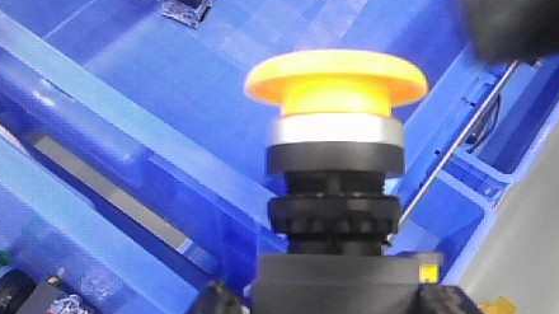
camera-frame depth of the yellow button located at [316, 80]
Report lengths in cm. 12.0 centimeters.
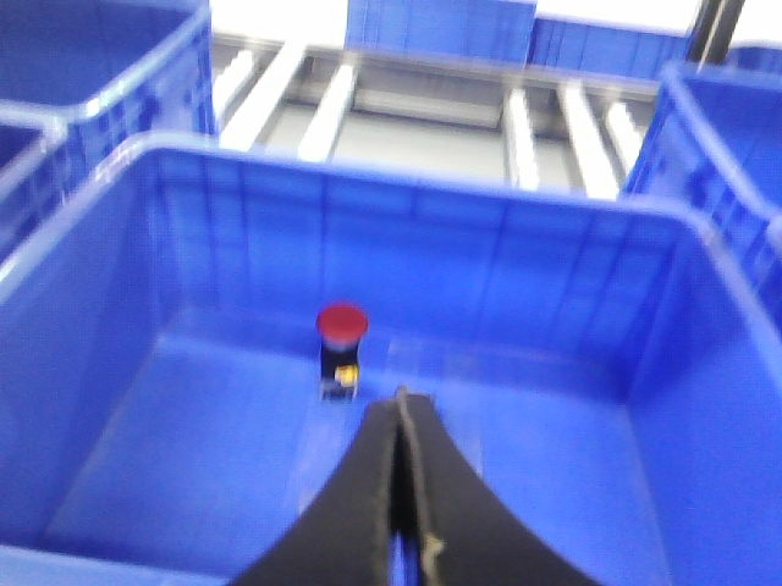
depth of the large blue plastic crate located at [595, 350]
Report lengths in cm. 51.4 centimeters.
